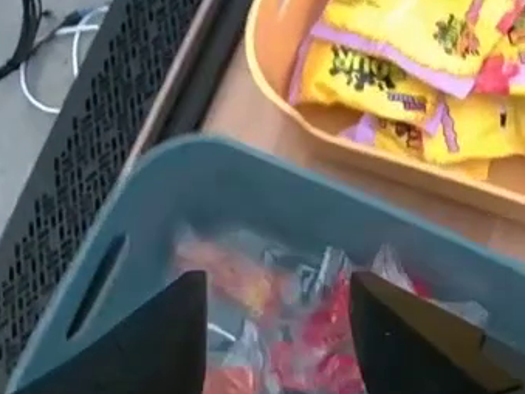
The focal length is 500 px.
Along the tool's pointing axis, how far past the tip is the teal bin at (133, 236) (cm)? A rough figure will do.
Around 9 cm forward.
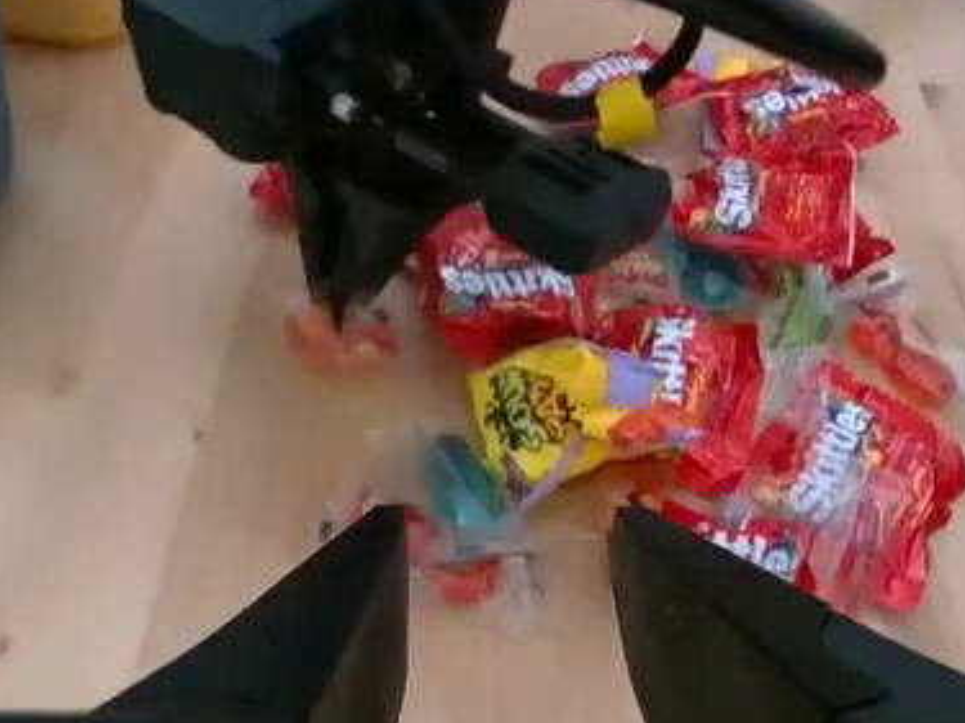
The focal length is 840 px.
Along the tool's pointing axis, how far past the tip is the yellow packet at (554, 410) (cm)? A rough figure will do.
Around 16 cm forward.
